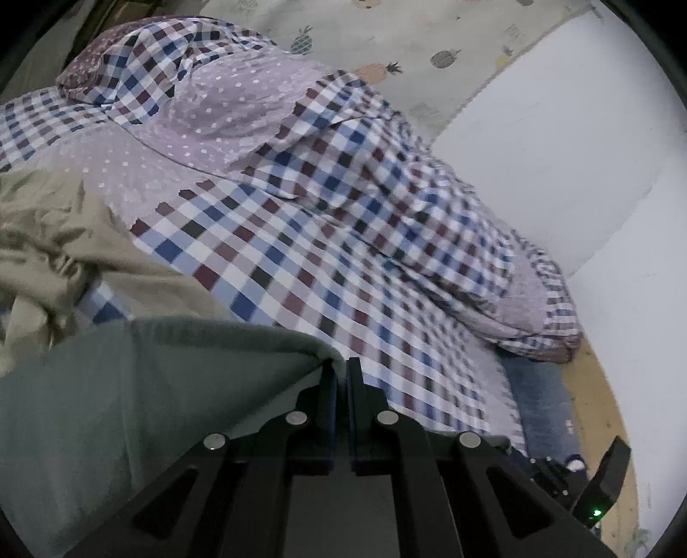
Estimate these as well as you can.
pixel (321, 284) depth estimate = 36.2 centimetres
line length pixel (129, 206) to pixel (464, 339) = 75.7 centimetres
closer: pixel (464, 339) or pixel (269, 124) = Pixel (269, 124)
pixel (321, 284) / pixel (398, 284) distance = 21.5 centimetres
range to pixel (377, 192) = 46.0 centimetres
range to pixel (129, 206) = 21.4 centimetres
